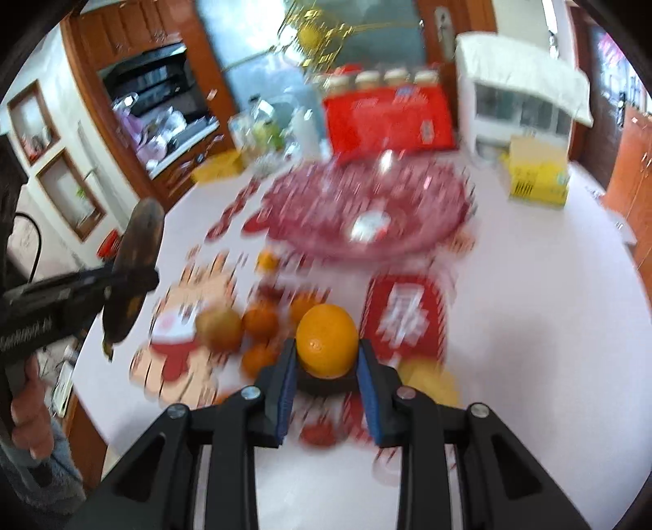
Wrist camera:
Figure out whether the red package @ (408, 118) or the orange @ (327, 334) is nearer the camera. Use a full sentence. Between the orange @ (327, 334) and the red package @ (408, 118), the one more in the foreground is the orange.
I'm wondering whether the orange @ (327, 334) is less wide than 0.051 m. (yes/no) Yes
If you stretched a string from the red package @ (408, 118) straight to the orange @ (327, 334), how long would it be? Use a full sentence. The straight-line distance between the red package @ (408, 118) and the orange @ (327, 334) is 0.513 m.
